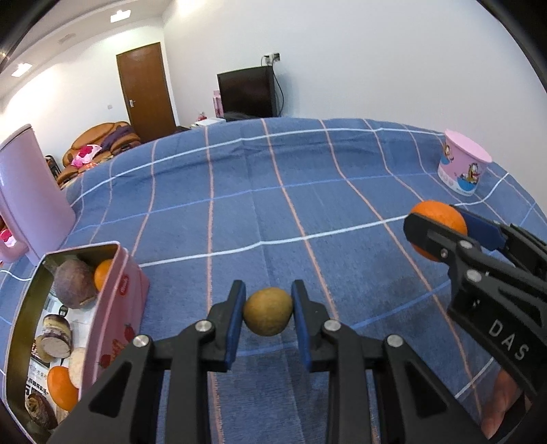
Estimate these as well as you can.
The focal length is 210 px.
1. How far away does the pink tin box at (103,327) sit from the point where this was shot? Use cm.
9.3 centimeters
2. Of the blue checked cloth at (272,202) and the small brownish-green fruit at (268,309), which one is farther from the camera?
the blue checked cloth
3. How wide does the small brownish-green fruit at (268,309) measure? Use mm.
23 millimeters
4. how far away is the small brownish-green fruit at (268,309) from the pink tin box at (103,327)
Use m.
0.108 meters
